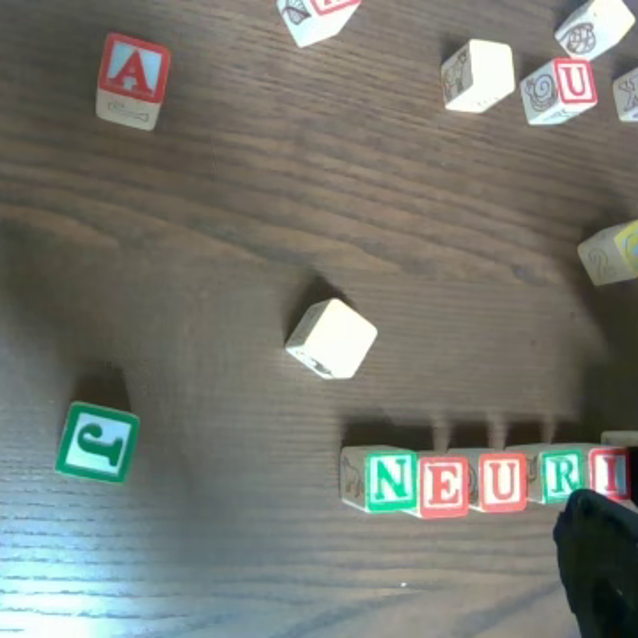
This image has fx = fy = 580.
Which way, left or right, should the robot turn its wrist to bring the pale-sided cube located at (x=477, y=71) to the middle of the picture? Format: JSON -> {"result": "right"}
Which side of the pale-sided cube located at (x=477, y=71), left or right as the camera sees it, would you poke so that it slides closer to the green cube located at (x=100, y=435)? Format: JSON -> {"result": "right"}
